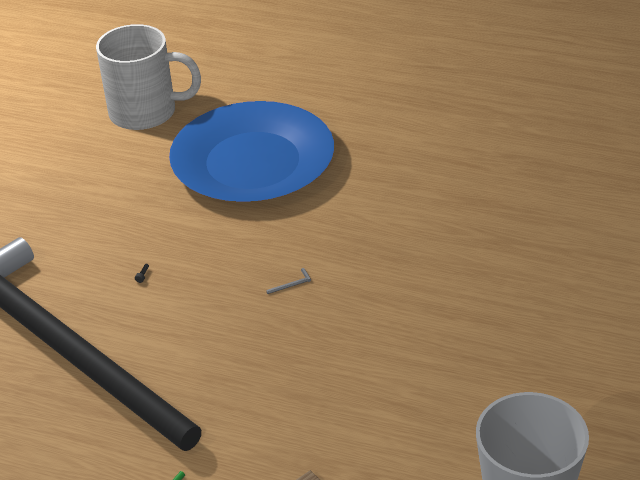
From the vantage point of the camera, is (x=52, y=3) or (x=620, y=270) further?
(x=52, y=3)

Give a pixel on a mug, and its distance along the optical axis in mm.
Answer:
(143, 80), 1533 mm

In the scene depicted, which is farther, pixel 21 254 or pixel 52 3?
pixel 52 3

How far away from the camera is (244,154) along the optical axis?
59.92 inches

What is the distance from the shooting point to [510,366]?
1.267 metres

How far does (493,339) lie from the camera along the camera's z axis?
50.94 inches

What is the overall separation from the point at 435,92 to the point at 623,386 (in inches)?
19.21

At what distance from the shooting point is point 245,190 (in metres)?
1.470

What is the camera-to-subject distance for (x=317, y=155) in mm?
1499

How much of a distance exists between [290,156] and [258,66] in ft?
0.621

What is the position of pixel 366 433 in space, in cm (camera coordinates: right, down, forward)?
(4.1, 17.0, 121.5)

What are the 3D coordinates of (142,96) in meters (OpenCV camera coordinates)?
(-0.198, -0.160, 1.545)

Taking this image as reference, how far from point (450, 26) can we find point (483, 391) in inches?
23.90

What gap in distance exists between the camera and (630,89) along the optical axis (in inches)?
62.35

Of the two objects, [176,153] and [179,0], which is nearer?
[176,153]

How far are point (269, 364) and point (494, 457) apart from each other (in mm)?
259

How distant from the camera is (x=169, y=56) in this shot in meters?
1.543

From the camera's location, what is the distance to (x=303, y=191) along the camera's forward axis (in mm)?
1474
